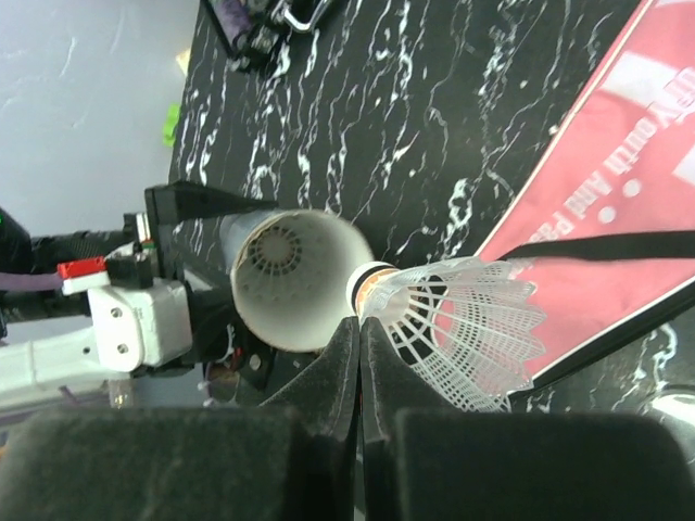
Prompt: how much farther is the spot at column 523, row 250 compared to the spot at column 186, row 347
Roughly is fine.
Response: Depth difference is 0.10 meters.

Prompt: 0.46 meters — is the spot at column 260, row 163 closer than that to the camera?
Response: No

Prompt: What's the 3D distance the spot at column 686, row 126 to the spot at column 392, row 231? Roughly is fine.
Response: Looks like 0.26 meters.

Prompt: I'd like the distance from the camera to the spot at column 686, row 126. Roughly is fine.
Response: 0.29 meters.

